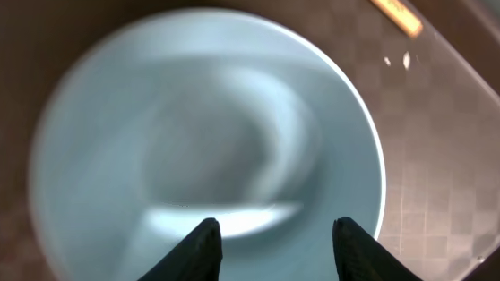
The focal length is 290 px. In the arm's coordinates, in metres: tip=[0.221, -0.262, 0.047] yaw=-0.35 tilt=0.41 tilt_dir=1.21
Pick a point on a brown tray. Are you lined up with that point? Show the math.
Brown tray: at (457, 210)
Going straight down, the gripper lands at: (275, 193)
Offset right in the image: about 0.093 m
Offset up in the image: about -0.009 m
Image right, in the arm's axes = (cos(yaw), sin(yaw)) = (cos(-0.35), sin(-0.35)) = (0.939, -0.343)
Image up, in the arm's axes = (-sin(yaw), cos(yaw)) = (0.343, 0.939)
Move = offset right * image right + offset up * image up = 0.093 * (0.939, -0.343) + (-0.009) * (0.343, 0.939) = (0.084, -0.040) m
Target = tip + move = (0.221, -0.262) + (0.084, -0.040) = (0.305, -0.302) m
Distance to move = sqrt(0.084^2 + (-0.040)^2) = 0.093 m
Lined up (within 0.02 m)? 0.093 >= 0.02, so no
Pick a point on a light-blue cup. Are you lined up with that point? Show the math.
Light-blue cup: at (206, 122)
Going straight down, the gripper lands at: (275, 193)
Offset right in the image: about -0.033 m
Offset up in the image: about 0.036 m
Image right, in the arm's axes = (cos(yaw), sin(yaw)) = (cos(-0.35), sin(-0.35)) = (0.939, -0.343)
Image up, in the arm's axes = (-sin(yaw), cos(yaw)) = (0.343, 0.939)
Move = offset right * image right + offset up * image up = -0.033 * (0.939, -0.343) + 0.036 * (0.343, 0.939) = (-0.019, 0.045) m
Target = tip + move = (0.221, -0.262) + (-0.019, 0.045) = (0.202, -0.217) m
Distance to move = sqrt((-0.019)^2 + 0.045^2) = 0.049 m
Lined up (within 0.02 m)? 0.049 >= 0.02, so no
